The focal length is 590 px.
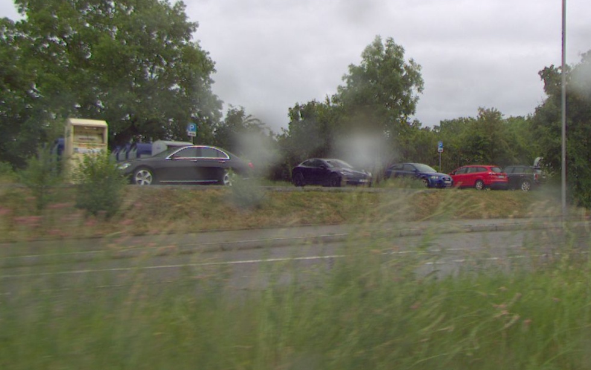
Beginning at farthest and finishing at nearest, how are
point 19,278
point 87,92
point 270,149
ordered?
point 270,149
point 87,92
point 19,278

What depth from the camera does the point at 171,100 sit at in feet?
92.4

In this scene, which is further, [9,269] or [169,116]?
[169,116]

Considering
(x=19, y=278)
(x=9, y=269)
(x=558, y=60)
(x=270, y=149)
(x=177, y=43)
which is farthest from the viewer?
(x=270, y=149)

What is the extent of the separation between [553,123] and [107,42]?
63.1 feet

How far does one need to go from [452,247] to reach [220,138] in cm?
2904

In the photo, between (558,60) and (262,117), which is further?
(262,117)

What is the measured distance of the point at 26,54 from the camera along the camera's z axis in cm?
2771

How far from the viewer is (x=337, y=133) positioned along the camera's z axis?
3381 cm

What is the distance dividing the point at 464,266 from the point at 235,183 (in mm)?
11768

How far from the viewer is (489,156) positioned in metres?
41.8

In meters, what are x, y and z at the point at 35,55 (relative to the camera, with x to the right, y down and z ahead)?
(-12.05, -5.80, 28.76)

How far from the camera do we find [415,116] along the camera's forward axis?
6974cm

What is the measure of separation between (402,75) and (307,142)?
316 inches

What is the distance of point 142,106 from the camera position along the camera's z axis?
89.3 ft

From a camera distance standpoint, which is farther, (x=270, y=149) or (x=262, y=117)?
(x=270, y=149)

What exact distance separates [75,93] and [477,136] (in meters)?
26.1

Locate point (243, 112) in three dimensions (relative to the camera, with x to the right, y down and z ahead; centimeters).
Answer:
(-270, -367, 3161)

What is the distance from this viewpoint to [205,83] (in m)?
30.6

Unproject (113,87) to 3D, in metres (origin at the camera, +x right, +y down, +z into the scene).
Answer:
(-7.95, -4.13, 26.89)

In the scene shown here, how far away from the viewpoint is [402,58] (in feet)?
97.2

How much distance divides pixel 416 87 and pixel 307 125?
277 inches

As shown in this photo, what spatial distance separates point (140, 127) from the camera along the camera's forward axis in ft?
105
